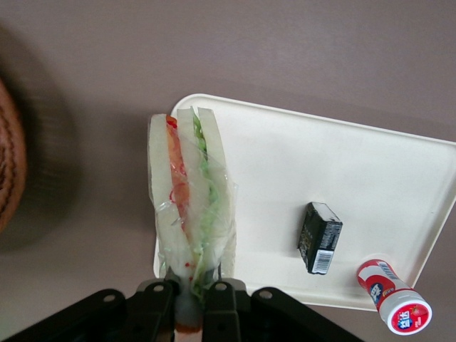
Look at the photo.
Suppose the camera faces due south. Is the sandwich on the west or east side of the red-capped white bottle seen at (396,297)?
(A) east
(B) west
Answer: (A) east
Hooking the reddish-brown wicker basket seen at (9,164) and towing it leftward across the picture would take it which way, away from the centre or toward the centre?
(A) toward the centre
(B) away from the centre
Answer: (B) away from the centre
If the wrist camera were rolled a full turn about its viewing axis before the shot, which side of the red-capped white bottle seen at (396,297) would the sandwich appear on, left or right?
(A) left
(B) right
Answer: (A) left
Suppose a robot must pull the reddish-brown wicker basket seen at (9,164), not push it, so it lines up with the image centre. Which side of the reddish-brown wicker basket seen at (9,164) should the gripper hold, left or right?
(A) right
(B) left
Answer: (A) right
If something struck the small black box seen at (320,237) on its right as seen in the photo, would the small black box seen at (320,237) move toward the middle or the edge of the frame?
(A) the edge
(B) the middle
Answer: (B) the middle
